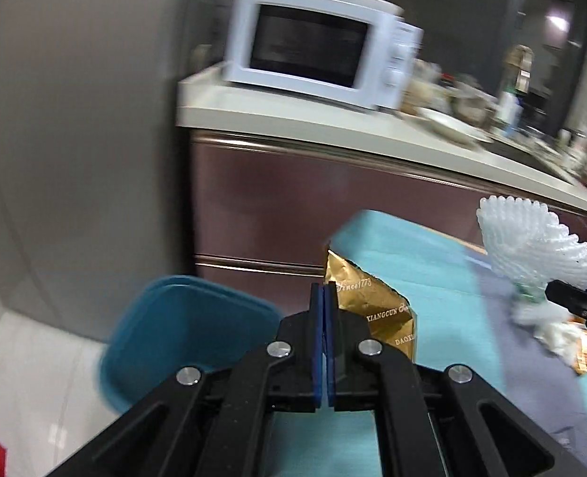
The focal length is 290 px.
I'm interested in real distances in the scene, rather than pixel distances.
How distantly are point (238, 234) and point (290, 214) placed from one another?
5.17 inches

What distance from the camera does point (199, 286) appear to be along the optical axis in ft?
1.174

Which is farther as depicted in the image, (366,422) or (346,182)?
(346,182)

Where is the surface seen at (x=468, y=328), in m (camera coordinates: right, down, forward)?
(0.204, 0.112, 0.287)

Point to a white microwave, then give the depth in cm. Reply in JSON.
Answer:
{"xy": [318, 50], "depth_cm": 56.1}

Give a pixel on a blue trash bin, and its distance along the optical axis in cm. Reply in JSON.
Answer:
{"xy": [177, 333], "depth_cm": 39.3}

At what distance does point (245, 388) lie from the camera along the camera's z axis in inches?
2.55

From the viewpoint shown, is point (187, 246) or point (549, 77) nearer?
point (187, 246)

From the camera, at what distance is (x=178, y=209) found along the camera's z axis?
61.3cm

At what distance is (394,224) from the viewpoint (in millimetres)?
431

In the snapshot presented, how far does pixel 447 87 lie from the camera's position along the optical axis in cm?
94.5

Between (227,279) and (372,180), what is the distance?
1.460 ft

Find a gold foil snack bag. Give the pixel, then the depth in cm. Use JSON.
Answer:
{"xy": [372, 307], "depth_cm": 12.7}

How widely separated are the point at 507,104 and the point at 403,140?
0.879 m

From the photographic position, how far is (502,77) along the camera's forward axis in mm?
946

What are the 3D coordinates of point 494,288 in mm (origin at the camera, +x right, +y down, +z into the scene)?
(292, 79, 347)

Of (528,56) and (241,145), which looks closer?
(241,145)

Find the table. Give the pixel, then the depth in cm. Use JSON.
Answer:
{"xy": [436, 271], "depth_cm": 36.0}

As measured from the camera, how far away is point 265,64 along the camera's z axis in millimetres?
599

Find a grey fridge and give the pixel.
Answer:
(82,102)

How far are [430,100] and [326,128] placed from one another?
0.484m

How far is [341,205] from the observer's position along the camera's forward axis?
62.0 centimetres
